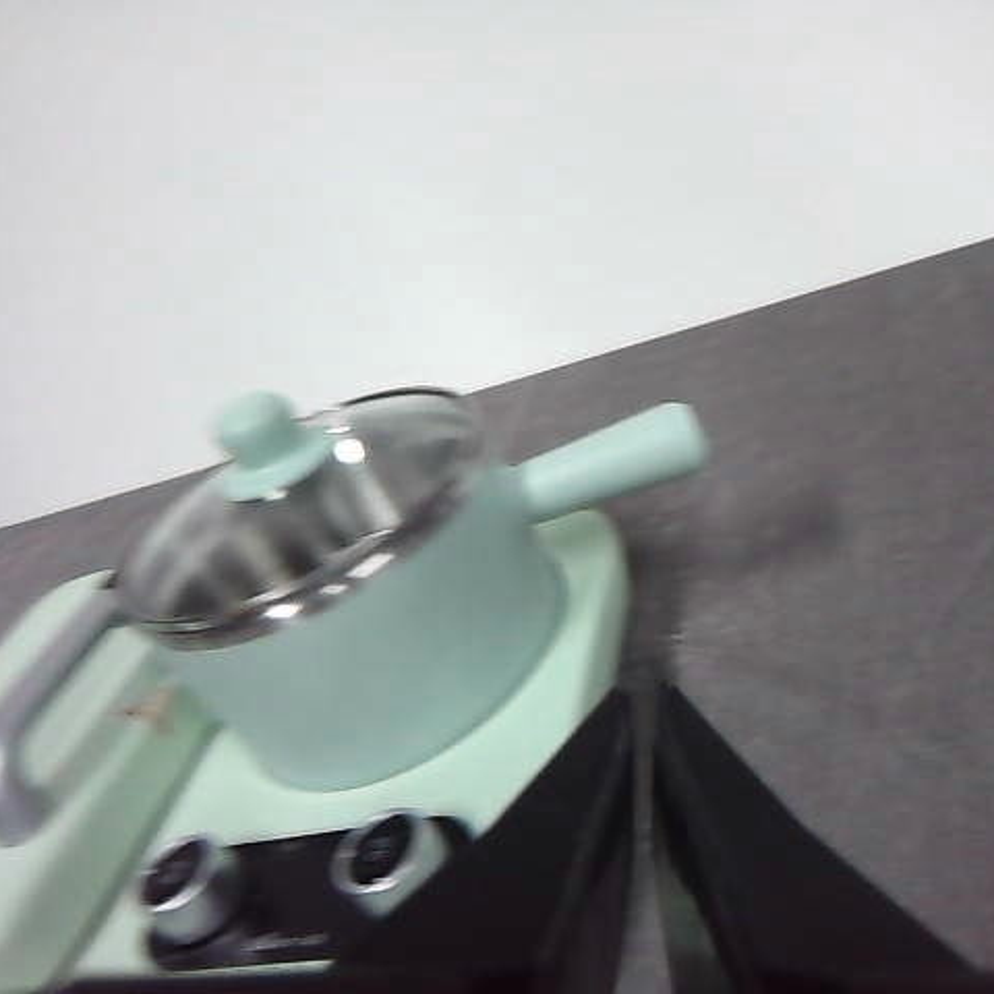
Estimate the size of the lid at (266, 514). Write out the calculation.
True size ~ 15.0 cm
Endpoints: (131, 614), (434, 392)
Size in pixels = sqrt((434 - 131)**2 + (614 - 392)**2) = 376 px
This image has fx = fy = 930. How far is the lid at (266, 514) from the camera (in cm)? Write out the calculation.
Depth = focal length * true size / size in pixels = 930 * 15.0 / 376 = 37.1 cm
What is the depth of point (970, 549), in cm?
43.1
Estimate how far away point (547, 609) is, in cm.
39.4
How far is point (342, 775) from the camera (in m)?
0.361
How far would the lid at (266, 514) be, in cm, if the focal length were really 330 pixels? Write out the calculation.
Depth = focal length * true size / size in pixels = 330 * 15.0 / 376 = 13.2 cm
